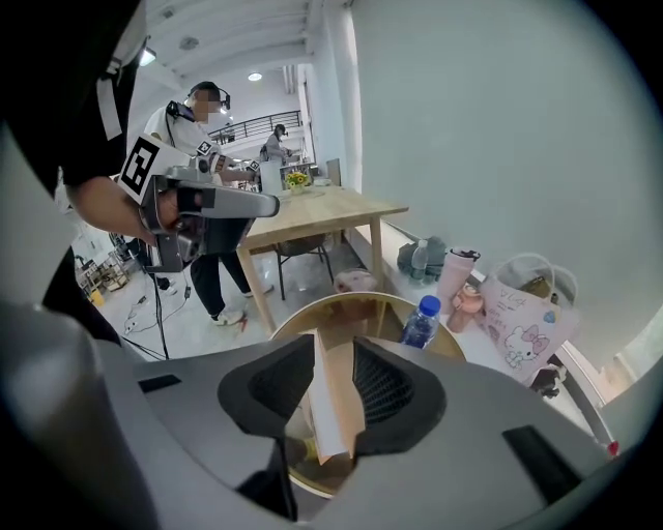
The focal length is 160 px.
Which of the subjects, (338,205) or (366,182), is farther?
(366,182)

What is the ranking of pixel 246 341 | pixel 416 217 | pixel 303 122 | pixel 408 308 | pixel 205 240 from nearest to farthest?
1. pixel 205 240
2. pixel 408 308
3. pixel 416 217
4. pixel 246 341
5. pixel 303 122

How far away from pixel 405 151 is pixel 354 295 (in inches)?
33.38

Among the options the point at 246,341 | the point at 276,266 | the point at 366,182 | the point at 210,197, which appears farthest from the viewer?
the point at 276,266

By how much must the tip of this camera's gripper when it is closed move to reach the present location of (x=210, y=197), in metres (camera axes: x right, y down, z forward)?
(-0.111, -0.116, 0.018)

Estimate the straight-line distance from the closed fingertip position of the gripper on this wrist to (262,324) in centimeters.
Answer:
122.5

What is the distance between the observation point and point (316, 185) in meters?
1.480

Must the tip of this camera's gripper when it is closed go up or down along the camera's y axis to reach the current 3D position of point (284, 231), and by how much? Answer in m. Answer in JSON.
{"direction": "up", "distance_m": 0.152}

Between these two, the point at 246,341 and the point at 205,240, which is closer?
the point at 205,240

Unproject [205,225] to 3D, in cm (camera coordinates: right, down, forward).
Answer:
(-15.2, -4.4, 15.5)

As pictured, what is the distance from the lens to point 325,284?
1430mm

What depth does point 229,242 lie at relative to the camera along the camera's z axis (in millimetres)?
176

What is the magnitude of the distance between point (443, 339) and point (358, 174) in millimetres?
1330

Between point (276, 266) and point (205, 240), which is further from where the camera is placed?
point (276, 266)

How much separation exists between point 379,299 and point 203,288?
43.60 inches

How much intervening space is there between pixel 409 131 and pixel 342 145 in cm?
71.8

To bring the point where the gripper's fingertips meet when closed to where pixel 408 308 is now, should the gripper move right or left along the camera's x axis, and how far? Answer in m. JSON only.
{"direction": "right", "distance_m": 0.289}

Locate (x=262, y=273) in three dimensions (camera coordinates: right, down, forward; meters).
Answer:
(-0.774, 0.132, 1.645)

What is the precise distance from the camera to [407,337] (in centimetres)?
32.3

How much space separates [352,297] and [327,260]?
0.656m

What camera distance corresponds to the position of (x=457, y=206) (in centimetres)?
56.3

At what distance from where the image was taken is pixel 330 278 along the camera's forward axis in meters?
1.479

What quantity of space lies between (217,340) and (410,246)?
1502mm

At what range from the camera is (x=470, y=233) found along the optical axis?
1.737 feet

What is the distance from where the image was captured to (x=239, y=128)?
524.7cm

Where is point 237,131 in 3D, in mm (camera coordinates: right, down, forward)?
(-4355, -5948, 5321)

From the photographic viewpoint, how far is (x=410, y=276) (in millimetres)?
657
